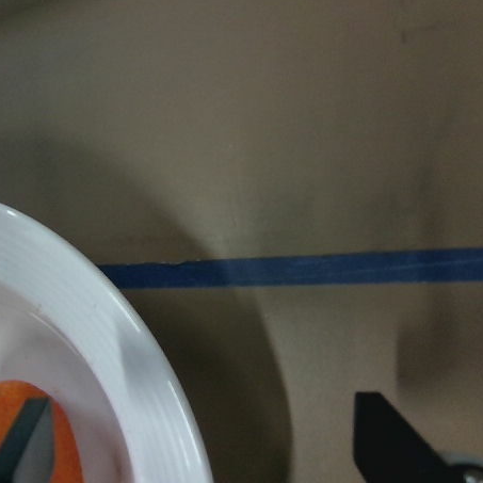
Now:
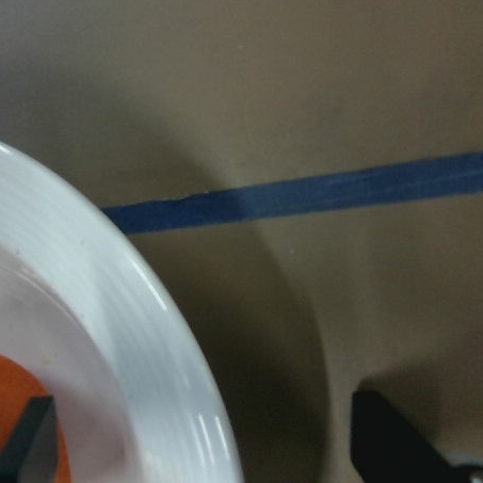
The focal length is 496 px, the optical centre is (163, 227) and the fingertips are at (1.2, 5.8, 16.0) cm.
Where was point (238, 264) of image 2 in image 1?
[221, 321]
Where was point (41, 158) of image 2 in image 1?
[58, 230]
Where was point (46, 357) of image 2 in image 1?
[58, 386]
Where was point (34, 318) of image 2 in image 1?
[49, 353]
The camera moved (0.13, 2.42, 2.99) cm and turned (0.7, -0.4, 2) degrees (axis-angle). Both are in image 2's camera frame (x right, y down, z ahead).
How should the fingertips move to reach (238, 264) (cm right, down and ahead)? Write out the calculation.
Match in image 1: (221, 321)
Lens distortion: small
With the camera's turn undone = (221, 321) rotated by (-0.7, 0.4, -2) degrees = (228, 325)
Disparity in y = 325 - 264 = 61 px
Pixels from centre = 325 - 227 = 98 px
Depth = (focal length * move down - pixels from centre * move ahead) / disparity = (496 * 2.42 - 98 * 2.99) / 61 = (1200.32 - 293.02) / 61 = 907.3 / 61 = 14.9 cm
Right of the camera = (x - centre x) * depth / focal length = (238 - 163) * 14.9 / 496 = 2.3 cm
Down from the camera = (y - centre y) * depth / focal length = (264 - 227) * 14.9 / 496 = 1.1 cm
From the fingertips = (right, down, depth) - fingertips = (2.3, 1.1, 14.9) - (1.2, 5.8, 16.0) = (1.1, -4.7, -1.1) cm
Between the fingers? no
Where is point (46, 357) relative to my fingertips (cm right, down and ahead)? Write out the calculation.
Match in image 1: (58, 386)
Lens distortion: small
With the camera's turn undone = (58, 386) rotated by (-0.7, 0.4, -2) degrees = (67, 396)
Disparity in y = 396 - 357 = 39 px
Pixels from centre = 396 - 227 = 169 px
Depth = (focal length * move down - pixels from centre * move ahead) / disparity = (496 * 2.42 - 169 * 2.99) / 39 = (1200.32 - 505.31) / 39 = 695.01 / 39 = 17.8 cm
Right of the camera = (x - centre x) * depth / focal length = (46 - 163) * 17.8 / 496 = -4.2 cm
Down from the camera = (y - centre y) * depth / focal length = (357 - 227) * 17.8 / 496 = 4.7 cm
From the fingertips = (right, down, depth) - fingertips = (-4.2, 4.7, 17.8) - (1.2, 5.8, 16.0) = (-5.4, -1.1, 1.8) cm
Between the fingers? no
